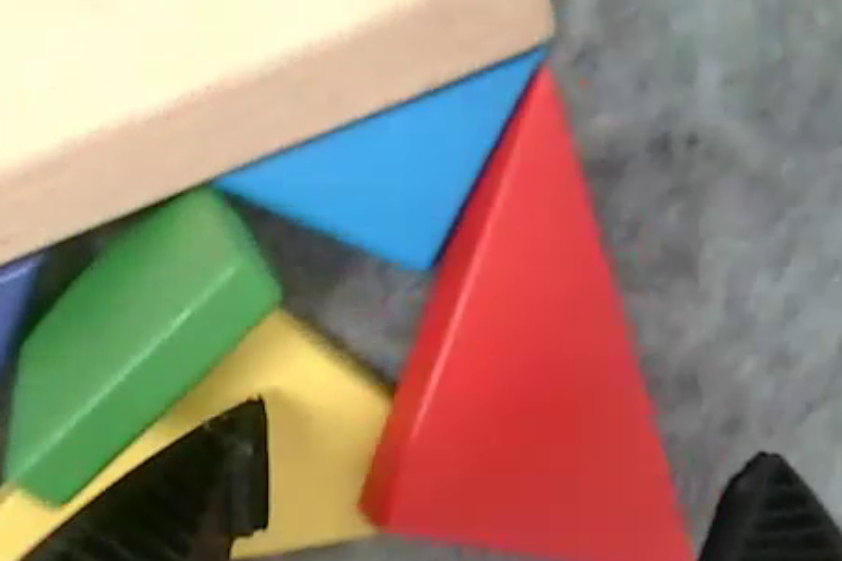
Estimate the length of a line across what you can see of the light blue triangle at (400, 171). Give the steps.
Physical span ≈ 2.3 cm
Opposite edges: (377, 113), (436, 257)
Apparent span = √((436 - 377)² + (257 - 113)²) = 156 px
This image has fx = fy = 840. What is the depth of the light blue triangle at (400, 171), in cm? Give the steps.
Depth = focal length · physical span / apparent span = 840 · 2.3 / 156 = 12.4 cm
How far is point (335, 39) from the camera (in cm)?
10.7
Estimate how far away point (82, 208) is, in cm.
11.0
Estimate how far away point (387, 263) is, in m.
0.130
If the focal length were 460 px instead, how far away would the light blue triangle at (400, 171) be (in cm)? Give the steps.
Depth = focal length · physical span / apparent span = 460 · 2.3 / 156 = 6.8 cm
